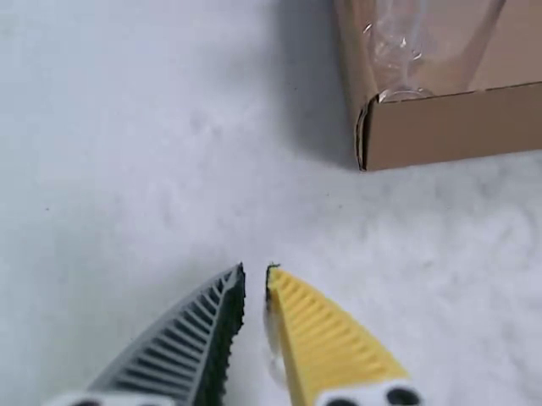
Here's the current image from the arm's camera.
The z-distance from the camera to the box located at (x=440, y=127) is 14.9 centimetres.
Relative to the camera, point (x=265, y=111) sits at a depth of 20.0 centimetres.
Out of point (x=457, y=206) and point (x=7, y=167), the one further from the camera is point (x=7, y=167).
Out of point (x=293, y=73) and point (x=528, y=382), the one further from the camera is point (x=293, y=73).
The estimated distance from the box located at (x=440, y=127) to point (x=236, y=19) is 14.9 centimetres.
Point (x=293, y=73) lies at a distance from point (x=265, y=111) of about 2.8 centimetres.
